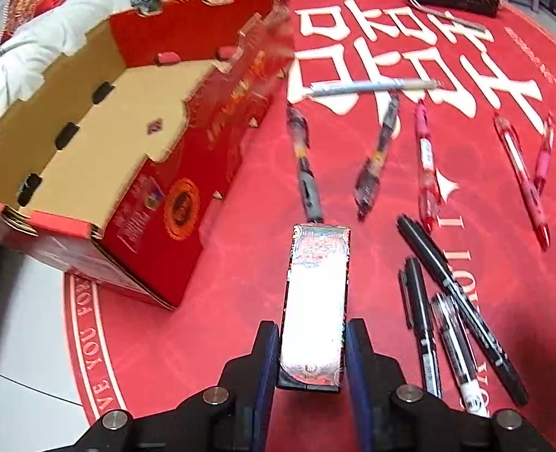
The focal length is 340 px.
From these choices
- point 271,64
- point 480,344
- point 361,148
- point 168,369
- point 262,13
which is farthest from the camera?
point 262,13

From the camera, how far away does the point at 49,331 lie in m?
0.681

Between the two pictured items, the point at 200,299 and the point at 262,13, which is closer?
the point at 200,299

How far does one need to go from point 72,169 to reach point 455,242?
34.9 cm

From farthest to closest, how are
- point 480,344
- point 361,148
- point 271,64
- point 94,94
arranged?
point 94,94, point 271,64, point 361,148, point 480,344

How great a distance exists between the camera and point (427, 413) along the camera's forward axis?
0.064m

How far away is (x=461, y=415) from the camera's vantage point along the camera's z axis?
0.213 feet

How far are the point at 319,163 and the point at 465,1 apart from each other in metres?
0.436

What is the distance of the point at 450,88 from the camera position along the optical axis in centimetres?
28.4

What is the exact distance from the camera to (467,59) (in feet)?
1.033

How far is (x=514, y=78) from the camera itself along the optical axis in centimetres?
28.9

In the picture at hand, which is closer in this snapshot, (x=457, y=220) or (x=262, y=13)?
(x=457, y=220)

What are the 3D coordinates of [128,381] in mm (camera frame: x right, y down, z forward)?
(-94, 93, 176)

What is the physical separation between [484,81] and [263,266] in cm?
30.5

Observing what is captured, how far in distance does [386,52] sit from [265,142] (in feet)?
0.641

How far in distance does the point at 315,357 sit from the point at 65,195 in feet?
0.933

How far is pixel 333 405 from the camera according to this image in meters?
0.155

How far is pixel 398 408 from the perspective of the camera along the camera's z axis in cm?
6.8

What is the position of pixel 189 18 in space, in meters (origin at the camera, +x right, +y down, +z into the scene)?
(-0.104, -0.233, 0.317)

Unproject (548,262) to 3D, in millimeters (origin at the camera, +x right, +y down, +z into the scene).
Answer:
(184, 22, 173)

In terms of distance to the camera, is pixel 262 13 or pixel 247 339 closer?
pixel 247 339

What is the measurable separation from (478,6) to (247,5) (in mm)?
386

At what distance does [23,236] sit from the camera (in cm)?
17.0
